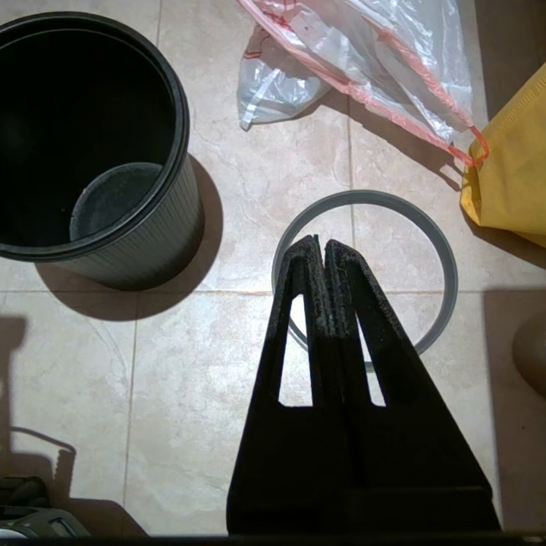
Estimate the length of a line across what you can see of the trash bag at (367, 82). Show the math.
True size ≈ 31.9 cm
Endpoints: (239, 82), (469, 82)
Size in pixels = 469 − 239 = 230 px
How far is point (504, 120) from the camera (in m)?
0.583
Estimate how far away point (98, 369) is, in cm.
64.9
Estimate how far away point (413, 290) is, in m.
0.666
